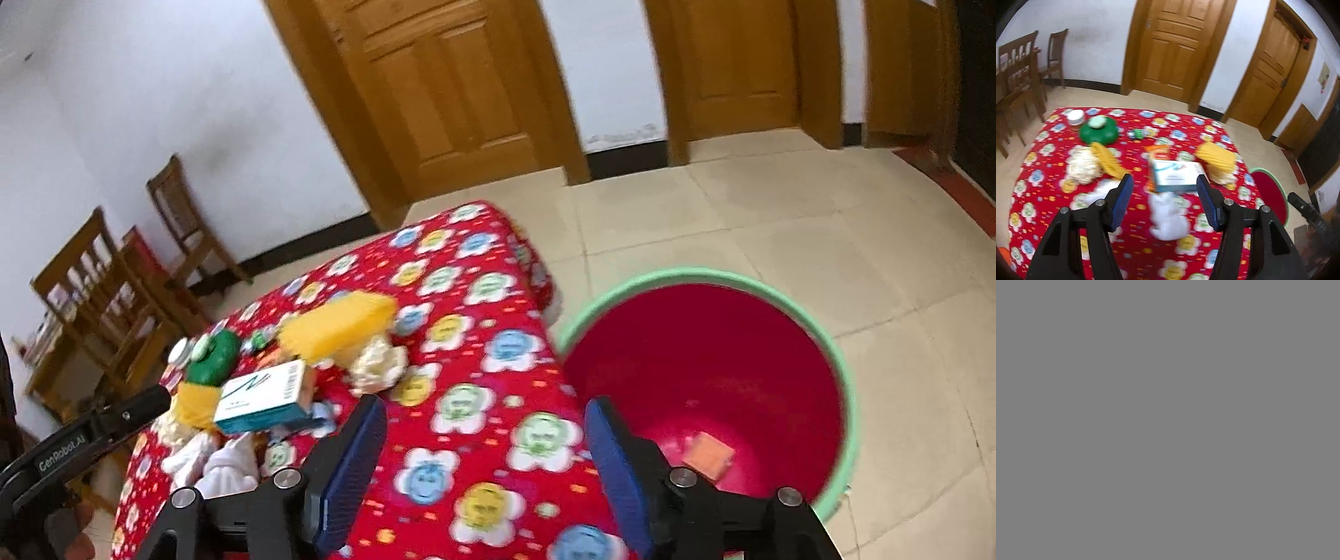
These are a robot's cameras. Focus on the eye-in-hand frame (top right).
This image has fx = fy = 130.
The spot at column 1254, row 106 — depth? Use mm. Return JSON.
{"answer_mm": 1615}

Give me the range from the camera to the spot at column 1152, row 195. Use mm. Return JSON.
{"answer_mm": 190}

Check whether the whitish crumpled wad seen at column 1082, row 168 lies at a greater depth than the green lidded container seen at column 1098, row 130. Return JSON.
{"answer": false}

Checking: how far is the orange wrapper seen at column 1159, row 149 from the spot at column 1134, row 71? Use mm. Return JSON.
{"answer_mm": 1555}

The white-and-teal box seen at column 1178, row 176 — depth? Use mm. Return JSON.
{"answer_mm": 200}

